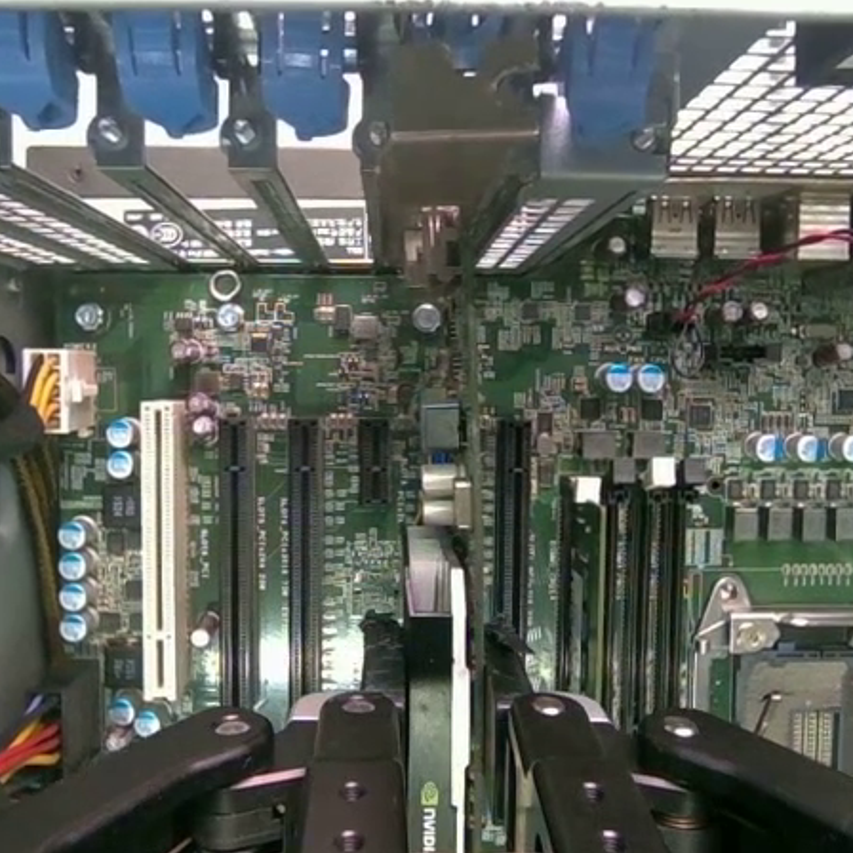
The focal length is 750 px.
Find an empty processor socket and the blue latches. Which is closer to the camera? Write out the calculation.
Empty processor socket: at (817, 682), depth ≈ 22.8 cm
Blue latches: at (303, 63), depth ≈ 10.0 cm
Comparison: 10.0 < 22.8
Answer: blue latches
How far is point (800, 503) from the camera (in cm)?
22.8
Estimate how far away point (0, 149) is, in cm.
11.3
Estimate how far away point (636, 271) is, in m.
0.22
